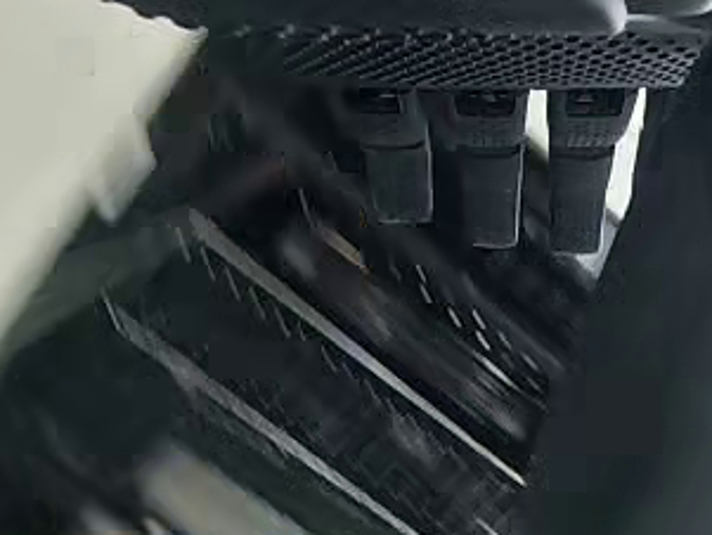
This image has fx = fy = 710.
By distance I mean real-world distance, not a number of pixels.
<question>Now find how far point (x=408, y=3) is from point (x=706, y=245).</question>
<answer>3.2 cm.</answer>
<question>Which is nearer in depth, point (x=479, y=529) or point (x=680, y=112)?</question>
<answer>Point (x=680, y=112).</answer>
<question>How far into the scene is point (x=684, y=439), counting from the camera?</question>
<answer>6.4 cm.</answer>
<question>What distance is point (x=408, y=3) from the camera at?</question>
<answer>5.7 cm.</answer>
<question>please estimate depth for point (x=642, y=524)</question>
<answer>7.2 cm.</answer>
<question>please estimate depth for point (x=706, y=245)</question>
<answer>5.7 cm.</answer>
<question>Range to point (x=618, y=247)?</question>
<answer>7.3 cm.</answer>
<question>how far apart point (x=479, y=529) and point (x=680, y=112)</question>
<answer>62.7 cm.</answer>
